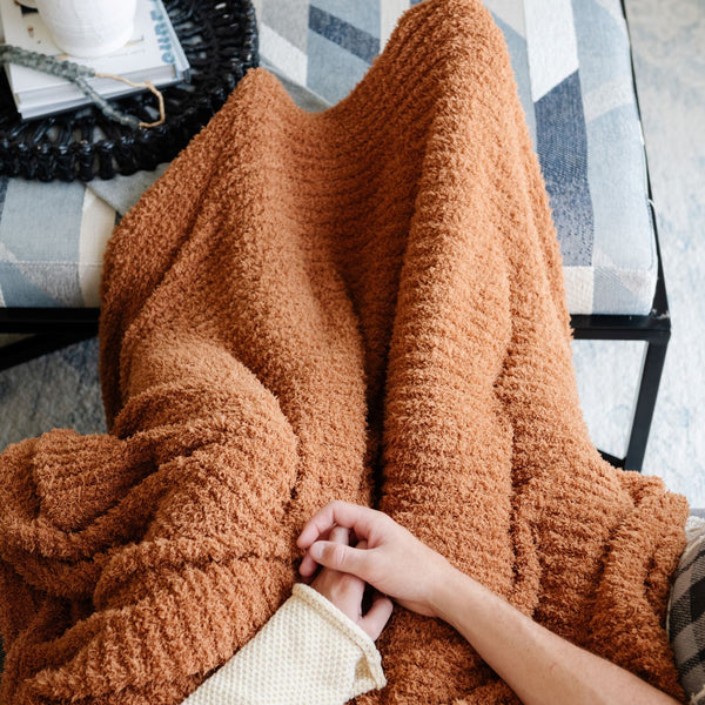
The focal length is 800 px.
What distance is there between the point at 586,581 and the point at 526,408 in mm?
177

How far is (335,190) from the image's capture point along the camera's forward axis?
101 cm

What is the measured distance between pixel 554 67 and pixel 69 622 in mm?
923

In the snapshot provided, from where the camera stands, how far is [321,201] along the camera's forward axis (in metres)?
1.00

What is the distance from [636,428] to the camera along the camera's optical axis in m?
1.12

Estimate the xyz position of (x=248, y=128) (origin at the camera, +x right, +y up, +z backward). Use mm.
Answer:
(-127, 273, -980)

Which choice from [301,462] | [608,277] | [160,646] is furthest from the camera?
[608,277]

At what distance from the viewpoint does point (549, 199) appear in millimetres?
995

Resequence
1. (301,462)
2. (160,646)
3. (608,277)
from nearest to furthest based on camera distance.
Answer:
(160,646) → (301,462) → (608,277)

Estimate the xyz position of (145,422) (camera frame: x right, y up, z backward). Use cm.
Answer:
(-21, -7, -81)

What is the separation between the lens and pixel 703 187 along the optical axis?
158cm

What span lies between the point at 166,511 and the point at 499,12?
88 cm

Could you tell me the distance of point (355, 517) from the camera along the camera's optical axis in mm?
712

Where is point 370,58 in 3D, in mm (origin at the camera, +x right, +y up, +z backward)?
(27, 429, -1172)

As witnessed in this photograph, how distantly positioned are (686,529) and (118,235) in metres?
0.70

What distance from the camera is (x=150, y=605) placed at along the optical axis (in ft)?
2.13

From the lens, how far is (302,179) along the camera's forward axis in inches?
39.6

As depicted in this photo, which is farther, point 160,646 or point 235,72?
point 235,72

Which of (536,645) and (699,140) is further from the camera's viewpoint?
(699,140)

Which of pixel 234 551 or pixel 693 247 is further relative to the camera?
pixel 693 247

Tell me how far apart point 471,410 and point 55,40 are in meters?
0.72

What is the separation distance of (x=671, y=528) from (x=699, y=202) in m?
1.02

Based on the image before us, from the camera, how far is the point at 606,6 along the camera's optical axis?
1192mm
